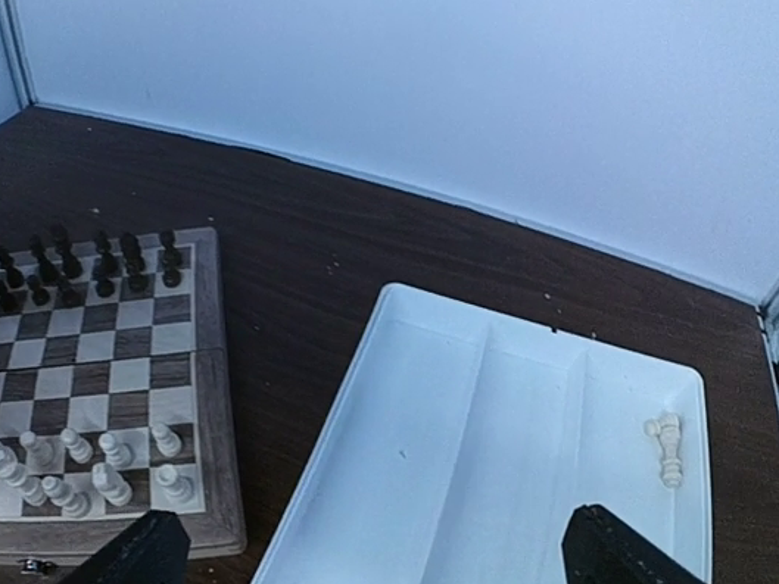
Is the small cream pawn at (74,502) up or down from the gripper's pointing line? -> It's down.
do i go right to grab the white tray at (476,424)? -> Yes.
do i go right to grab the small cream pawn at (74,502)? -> No.
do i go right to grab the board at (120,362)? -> No.
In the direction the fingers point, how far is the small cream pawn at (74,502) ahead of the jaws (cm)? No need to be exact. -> 11cm along the approach axis.
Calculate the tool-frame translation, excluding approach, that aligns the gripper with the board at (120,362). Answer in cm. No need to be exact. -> Go 18cm to the left and 10cm down.
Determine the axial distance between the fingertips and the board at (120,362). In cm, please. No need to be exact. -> 21cm along the approach axis.
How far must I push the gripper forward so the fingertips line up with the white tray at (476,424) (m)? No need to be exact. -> 0.21m along the approach axis.
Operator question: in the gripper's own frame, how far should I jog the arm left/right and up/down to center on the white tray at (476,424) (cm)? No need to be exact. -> You'd move 8cm to the right and 15cm down.
